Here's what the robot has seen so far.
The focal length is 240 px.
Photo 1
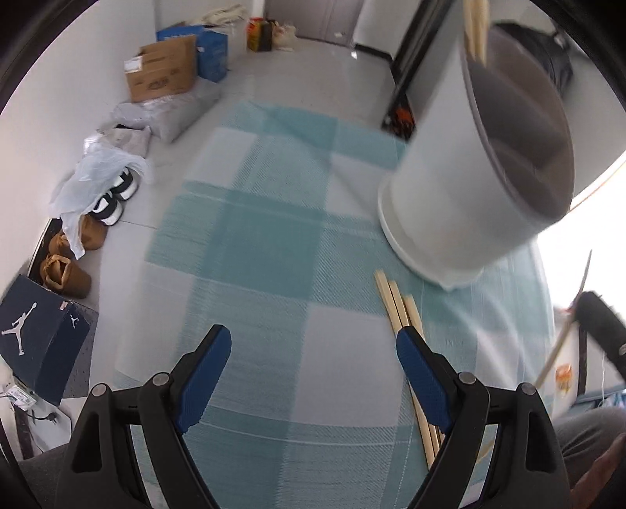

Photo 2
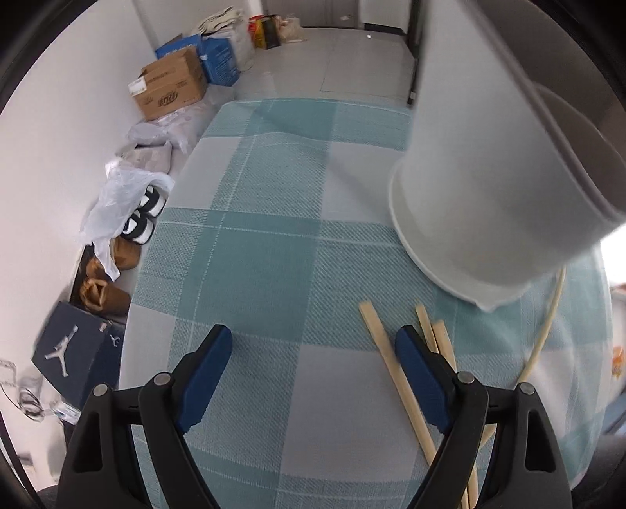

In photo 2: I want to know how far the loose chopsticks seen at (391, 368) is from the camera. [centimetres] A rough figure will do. Looks like 11 centimetres.
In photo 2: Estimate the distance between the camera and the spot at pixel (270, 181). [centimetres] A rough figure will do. The spot at pixel (270, 181) sits about 15 centimetres away.
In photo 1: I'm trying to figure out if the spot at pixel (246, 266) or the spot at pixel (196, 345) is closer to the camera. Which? The spot at pixel (196, 345) is closer.
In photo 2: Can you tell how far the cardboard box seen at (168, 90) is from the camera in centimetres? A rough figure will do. Looks like 60 centimetres.
